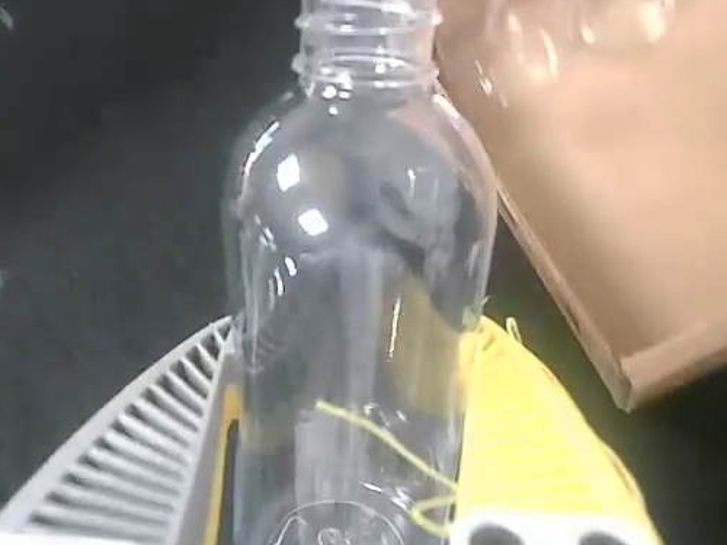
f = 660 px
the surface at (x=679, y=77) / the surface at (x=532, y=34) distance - 5.4 cm.
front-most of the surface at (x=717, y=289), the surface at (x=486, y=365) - The surface at (x=486, y=365).
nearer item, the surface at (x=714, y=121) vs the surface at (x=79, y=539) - The surface at (x=79, y=539).
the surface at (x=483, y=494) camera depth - 9.2 cm.
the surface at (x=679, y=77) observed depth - 23.3 cm.
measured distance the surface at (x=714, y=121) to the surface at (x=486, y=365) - 15.7 cm.
